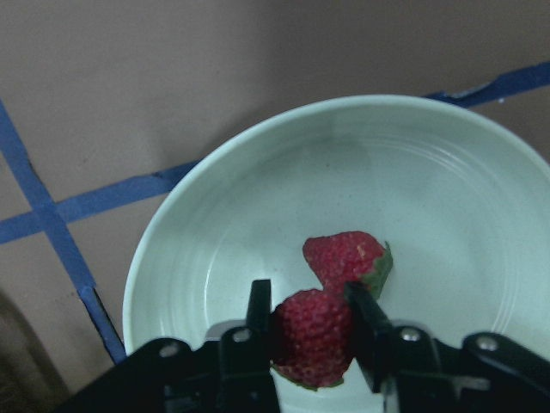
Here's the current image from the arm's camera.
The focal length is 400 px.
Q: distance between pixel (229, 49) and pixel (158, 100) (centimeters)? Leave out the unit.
3.4
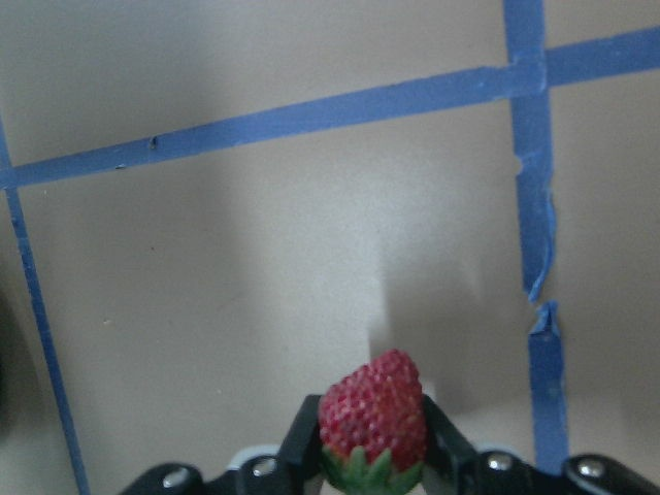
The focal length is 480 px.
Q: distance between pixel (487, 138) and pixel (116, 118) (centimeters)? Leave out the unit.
14.7
